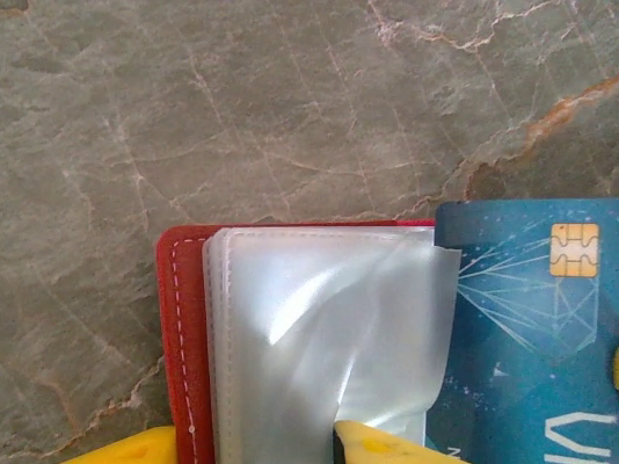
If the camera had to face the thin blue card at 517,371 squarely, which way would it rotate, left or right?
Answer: right
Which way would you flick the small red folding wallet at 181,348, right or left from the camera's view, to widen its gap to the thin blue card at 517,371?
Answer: left
